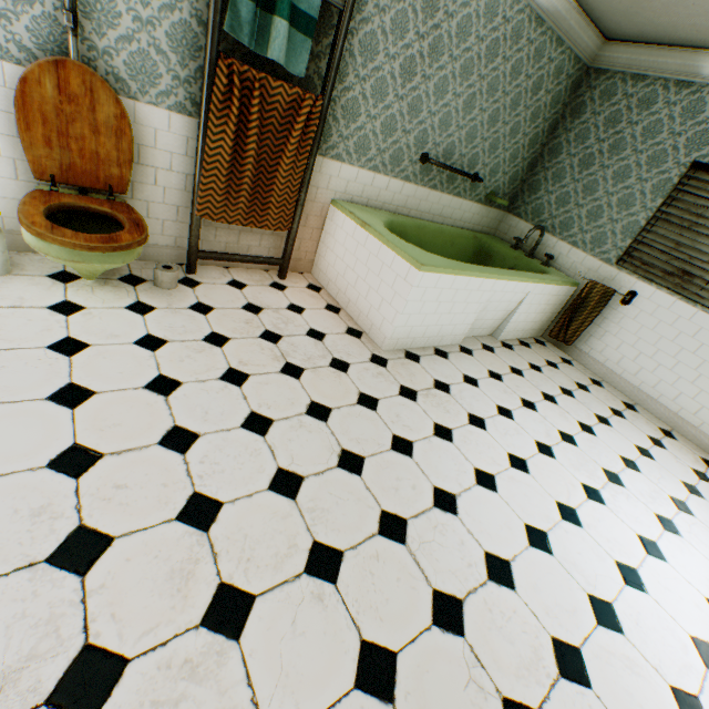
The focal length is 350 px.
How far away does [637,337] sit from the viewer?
162 inches

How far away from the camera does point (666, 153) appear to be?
3.80 meters

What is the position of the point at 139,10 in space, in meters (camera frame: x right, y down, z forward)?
(-1.32, -2.10, 2.17)

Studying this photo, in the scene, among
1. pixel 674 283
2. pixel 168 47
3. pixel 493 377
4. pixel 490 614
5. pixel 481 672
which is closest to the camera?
pixel 481 672

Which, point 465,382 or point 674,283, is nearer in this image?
point 465,382

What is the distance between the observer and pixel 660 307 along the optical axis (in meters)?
3.94

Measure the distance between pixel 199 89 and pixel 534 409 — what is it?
373cm

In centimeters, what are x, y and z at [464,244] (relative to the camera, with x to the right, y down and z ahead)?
(151, -151, 486)

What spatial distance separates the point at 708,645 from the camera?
1852 millimetres

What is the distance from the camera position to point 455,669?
1382mm

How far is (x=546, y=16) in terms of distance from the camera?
3561 millimetres

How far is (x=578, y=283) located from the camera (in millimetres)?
4555

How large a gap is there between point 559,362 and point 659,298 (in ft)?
3.94

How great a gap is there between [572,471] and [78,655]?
9.70ft

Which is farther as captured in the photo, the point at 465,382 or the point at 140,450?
the point at 465,382

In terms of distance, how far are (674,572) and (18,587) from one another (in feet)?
10.8

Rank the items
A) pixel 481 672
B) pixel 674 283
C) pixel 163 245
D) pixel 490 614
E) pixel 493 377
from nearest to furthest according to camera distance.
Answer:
pixel 481 672 < pixel 490 614 < pixel 163 245 < pixel 493 377 < pixel 674 283

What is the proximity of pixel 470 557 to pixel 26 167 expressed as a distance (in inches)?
142

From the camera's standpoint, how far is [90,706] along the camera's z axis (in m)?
1.01

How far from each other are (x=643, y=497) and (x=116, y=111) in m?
4.61

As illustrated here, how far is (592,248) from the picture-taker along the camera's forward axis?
14.5 feet

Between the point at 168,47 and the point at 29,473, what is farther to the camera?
the point at 168,47

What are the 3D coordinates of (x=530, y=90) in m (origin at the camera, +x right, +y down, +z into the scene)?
(2.02, -3.04, 4.08)
